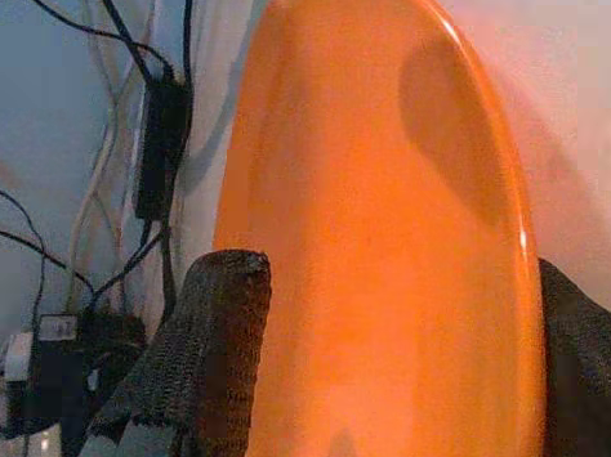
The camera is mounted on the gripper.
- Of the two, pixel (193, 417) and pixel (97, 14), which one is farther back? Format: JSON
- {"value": "pixel (97, 14)"}
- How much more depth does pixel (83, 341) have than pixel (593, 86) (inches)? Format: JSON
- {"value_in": 17.9}
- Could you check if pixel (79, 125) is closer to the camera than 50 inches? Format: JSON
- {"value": true}
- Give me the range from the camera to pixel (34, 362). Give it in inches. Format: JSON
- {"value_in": 21.0}
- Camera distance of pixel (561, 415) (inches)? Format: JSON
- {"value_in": 2.8}
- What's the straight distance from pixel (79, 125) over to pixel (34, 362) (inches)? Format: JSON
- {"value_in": 9.5}
